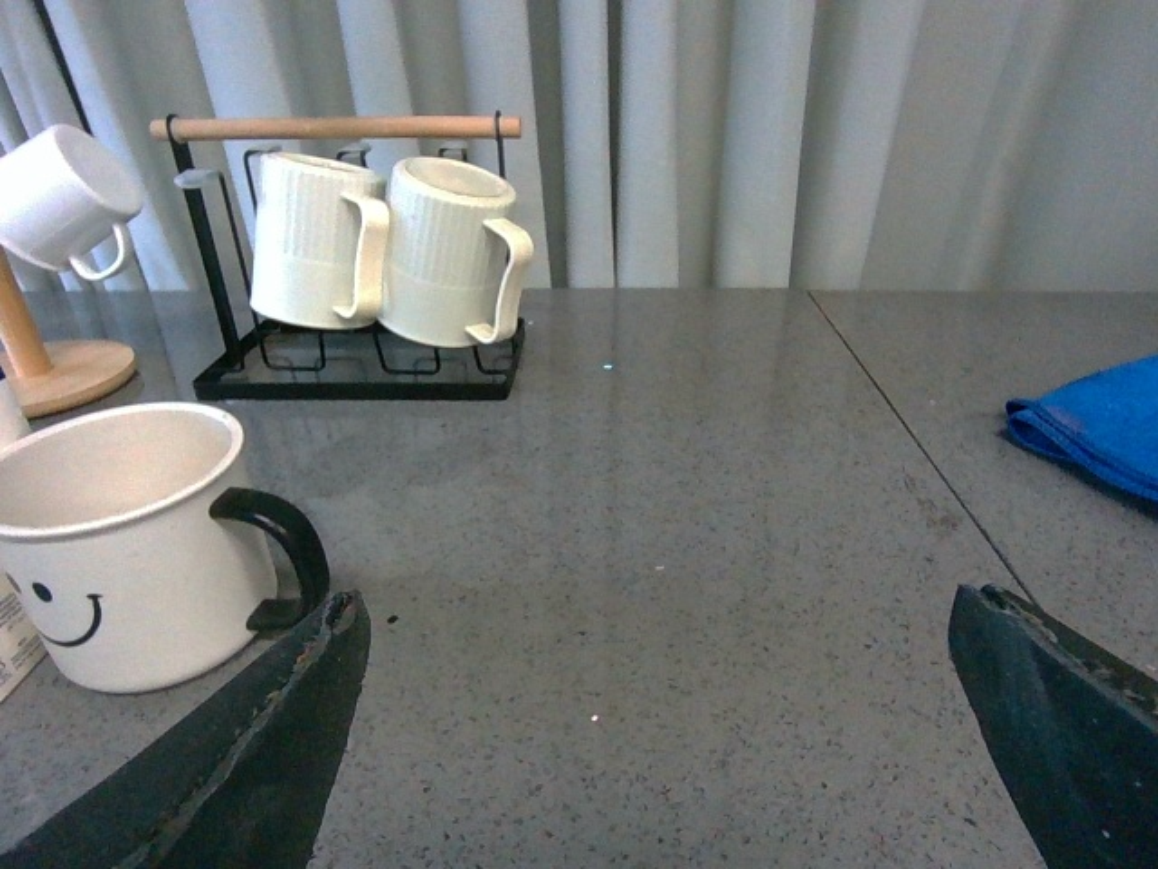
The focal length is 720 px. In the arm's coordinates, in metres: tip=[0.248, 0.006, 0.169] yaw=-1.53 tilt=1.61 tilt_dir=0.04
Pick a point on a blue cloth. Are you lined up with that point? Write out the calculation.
Blue cloth: pixel (1095, 424)
Spot straight below the gripper: below the picture
Gap right in the picture ≈ 0.280 m
Gap up in the picture ≈ 0.283 m
Picture right, in the arm's axes = (cos(yaw), sin(yaw)) = (cos(-1.53), sin(-1.53)) = (0.041, -0.999)
Picture up, in the arm's axes = (-sin(yaw), cos(yaw)) = (0.999, 0.041)
Move = gap right × picture right + gap up × picture up = 0.280 × (0.041, -0.999) + 0.283 × (0.999, 0.041) = (0.294, -0.268) m
Target = tip + move = (0.248, 0.006) + (0.294, -0.268) = (0.542, -0.262) m
Length of the move = √(0.294² + (-0.268)²) = 0.398 m
Lined up (within 0.02 m)? 0.398 ≥ 0.02, so no
